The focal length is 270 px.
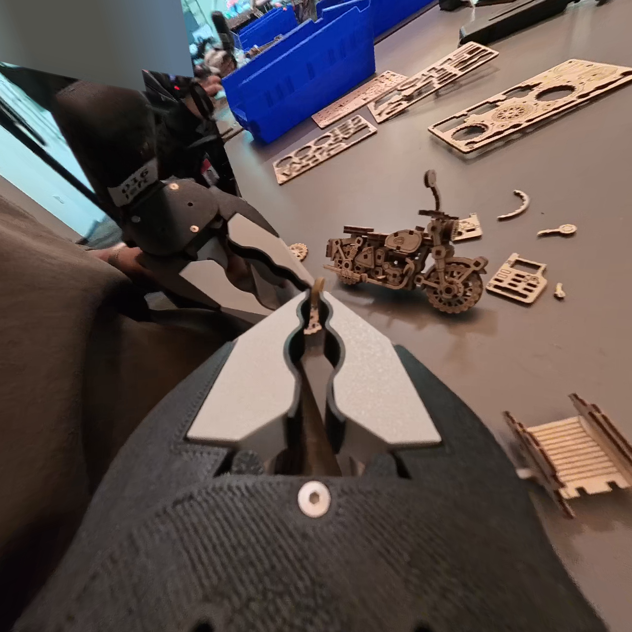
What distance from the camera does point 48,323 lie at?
156 millimetres

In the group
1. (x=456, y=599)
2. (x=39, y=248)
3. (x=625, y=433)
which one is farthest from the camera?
(x=39, y=248)

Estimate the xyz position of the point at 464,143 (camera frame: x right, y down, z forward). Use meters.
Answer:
(0.158, -0.184, 0.281)

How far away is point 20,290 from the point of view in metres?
0.15

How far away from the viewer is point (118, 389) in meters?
0.18

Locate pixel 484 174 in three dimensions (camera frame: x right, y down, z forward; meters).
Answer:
(0.162, -0.136, 0.255)

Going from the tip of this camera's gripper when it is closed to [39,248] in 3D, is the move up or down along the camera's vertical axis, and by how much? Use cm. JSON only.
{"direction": "up", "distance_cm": 3.3}

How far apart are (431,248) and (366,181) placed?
19.1 cm

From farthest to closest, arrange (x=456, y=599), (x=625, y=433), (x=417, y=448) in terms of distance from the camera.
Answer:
(x=625, y=433) → (x=417, y=448) → (x=456, y=599)

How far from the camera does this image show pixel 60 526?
0.12 m

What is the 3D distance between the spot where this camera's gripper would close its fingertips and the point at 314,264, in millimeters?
134

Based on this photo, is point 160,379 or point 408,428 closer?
point 408,428

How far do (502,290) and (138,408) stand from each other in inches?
10.43

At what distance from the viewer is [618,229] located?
17.7 centimetres

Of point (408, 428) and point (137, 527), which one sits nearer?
point (137, 527)

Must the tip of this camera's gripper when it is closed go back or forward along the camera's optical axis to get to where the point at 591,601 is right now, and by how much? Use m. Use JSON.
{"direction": "back", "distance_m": 0.051}

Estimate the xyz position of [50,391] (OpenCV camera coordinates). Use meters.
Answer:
(-0.139, 0.040, 0.139)

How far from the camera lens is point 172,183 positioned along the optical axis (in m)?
0.21

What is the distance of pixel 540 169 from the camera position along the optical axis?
23.3cm

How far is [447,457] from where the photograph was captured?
6.1 centimetres

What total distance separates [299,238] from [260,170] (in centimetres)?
25.6

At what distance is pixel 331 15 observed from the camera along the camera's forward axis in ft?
1.88

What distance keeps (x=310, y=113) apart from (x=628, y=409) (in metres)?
0.64

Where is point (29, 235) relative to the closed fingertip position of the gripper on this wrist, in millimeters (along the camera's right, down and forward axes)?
(-208, -44, 40)

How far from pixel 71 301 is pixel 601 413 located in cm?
29.5

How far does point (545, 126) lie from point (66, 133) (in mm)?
383

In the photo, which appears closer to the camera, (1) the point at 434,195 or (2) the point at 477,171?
(1) the point at 434,195
